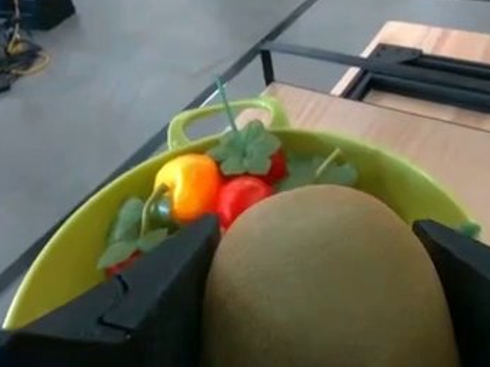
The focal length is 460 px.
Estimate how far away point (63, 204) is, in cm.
165.2
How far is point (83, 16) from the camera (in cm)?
300.5
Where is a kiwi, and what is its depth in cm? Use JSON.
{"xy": [326, 324], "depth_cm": 7.5}
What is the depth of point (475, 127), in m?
0.51
